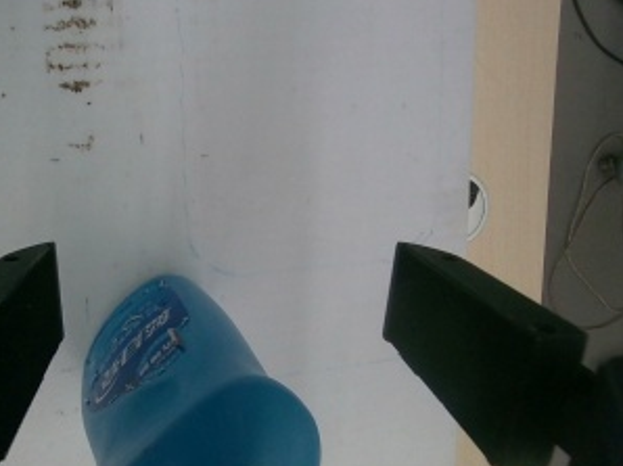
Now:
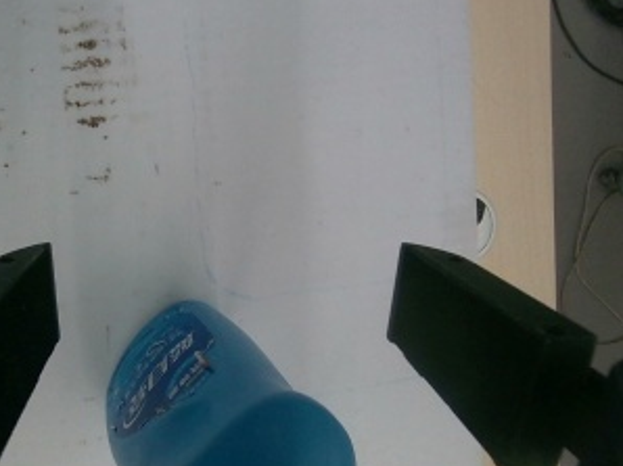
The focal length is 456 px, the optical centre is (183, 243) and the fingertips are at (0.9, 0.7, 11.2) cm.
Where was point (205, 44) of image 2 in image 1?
[197, 8]
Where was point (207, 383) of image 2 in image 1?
[177, 362]
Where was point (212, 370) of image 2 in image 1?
[183, 349]
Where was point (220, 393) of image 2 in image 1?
[188, 373]
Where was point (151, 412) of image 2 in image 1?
[121, 388]
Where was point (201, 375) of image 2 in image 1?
[172, 353]
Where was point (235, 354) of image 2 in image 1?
[208, 333]
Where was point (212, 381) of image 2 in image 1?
[182, 360]
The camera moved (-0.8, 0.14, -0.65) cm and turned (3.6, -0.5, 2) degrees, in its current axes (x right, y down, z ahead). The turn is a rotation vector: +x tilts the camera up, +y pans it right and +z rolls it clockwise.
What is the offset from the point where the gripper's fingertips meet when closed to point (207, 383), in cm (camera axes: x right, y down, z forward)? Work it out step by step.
In image 1: (177, 362)
Lens distortion: small
Without the rotation = (177, 362) rotated by (-3.6, 0.5, -2) degrees = (186, 393)
Parallax in x = 186 − 207 = -21 px
Pixels from centre = 186 − 183 = 3 px
Depth = (focal length × move right − pixels from centre × move ahead) / parallax = (456 × (-0.8) − 3 × (-0.65)) / (-21) = (-364.8 − (-1.95)) / (-21) = -362.85 / (-21) = 17.3 cm
Right of the camera = (x − centre x) × depth / focal length = (207 − 183) × 17.3 / 456 = 0.9 cm
Down from the camera = (y − centre y) × depth / focal length = (383 − 243) × 17.3 / 456 = 5.3 cm
From the fingertips = (right, down, depth) − fingertips = (0.9, 5.3, 17.3) − (0.9, 0.7, 11.2) = (0.0, 4.6, 6.1) cm
Between the fingers? no
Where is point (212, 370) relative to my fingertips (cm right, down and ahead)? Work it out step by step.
In image 1: (183, 349)
Lens distortion: small
Without the rotation = (183, 349) rotated by (-3.6, 0.5, -2) degrees = (191, 380)
Parallax in x = 191 − 212 = -21 px
Pixels from centre = 191 − 183 = 8 px
Depth = (focal length × move right − pixels from centre × move ahead) / parallax = (456 × (-0.8) − 8 × (-0.65)) / (-21) = (-364.8 − (-5.2)) / (-21) = -359.6 / (-21) = 17.1 cm
Right of the camera = (x − centre x) × depth / focal length = (212 − 183) × 17.1 / 456 = 1.1 cm
Down from the camera = (y − centre y) × depth / focal length = (370 − 243) × 17.1 / 456 = 4.8 cm
From the fingertips = (right, down, depth) − fingertips = (1.1, 4.8, 17.1) − (0.9, 0.7, 11.2) = (0.2, 4.1, 5.9) cm
Between the fingers? no
